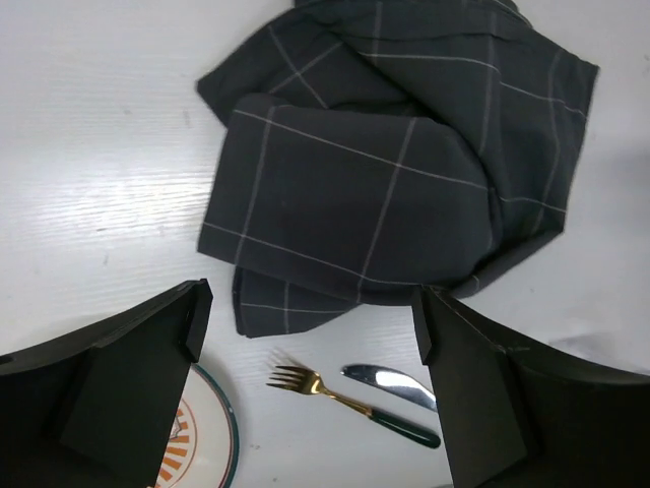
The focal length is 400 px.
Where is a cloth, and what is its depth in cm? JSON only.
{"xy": [402, 144], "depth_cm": 26.6}
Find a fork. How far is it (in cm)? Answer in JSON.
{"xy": [295, 378], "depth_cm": 36.2}
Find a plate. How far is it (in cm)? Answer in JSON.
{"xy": [201, 451], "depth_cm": 35.8}
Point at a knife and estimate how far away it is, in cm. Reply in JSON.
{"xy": [389, 380], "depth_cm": 37.9}
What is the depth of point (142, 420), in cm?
10.5
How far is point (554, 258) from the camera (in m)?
0.393
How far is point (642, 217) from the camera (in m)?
0.404
